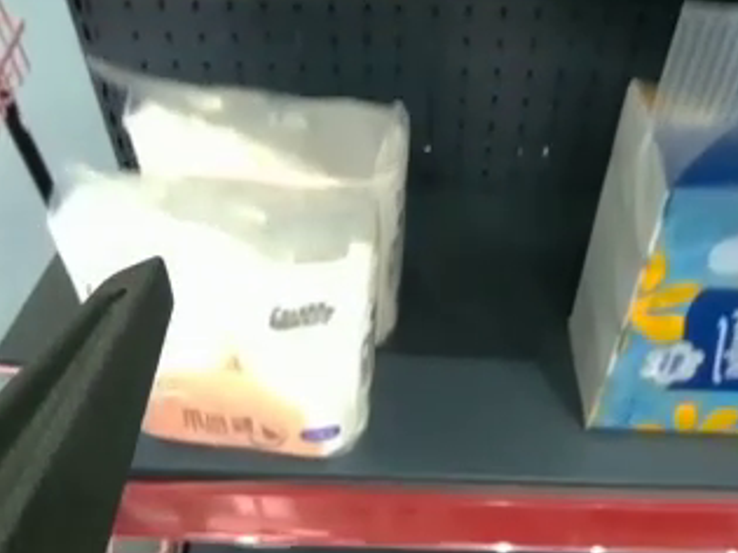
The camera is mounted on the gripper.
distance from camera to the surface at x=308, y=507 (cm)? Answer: About 47 cm
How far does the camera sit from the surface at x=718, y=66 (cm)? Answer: About 36 cm
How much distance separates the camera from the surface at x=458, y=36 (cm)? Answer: About 58 cm
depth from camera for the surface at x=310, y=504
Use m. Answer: About 0.47 m
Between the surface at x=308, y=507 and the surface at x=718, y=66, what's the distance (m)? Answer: About 0.33 m
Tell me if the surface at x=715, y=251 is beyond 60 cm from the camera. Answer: No
